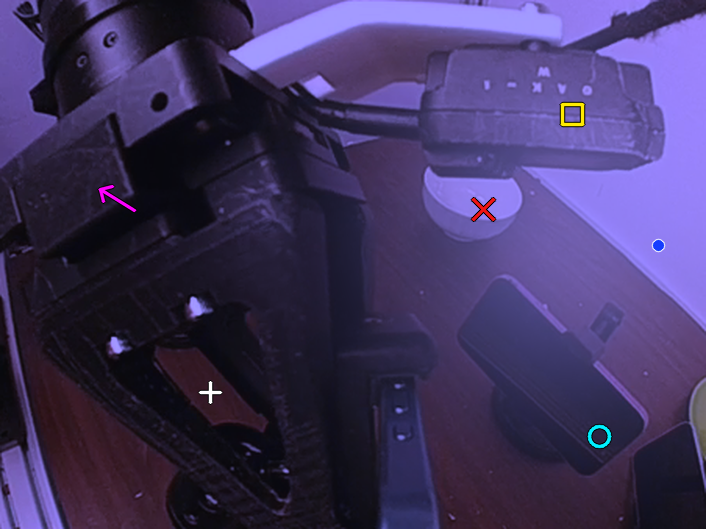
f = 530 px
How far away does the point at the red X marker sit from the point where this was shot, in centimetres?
61.9 cm
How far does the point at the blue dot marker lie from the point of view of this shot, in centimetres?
61.9 cm
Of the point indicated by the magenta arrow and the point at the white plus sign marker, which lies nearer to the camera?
the point indicated by the magenta arrow
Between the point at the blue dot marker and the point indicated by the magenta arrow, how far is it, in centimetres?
69.8 cm
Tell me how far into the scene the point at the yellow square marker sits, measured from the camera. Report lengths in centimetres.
9.5 cm
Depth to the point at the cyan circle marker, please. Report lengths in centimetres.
31.0 cm
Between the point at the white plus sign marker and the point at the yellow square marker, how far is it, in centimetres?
42.8 cm
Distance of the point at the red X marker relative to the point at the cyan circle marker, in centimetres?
35.7 cm
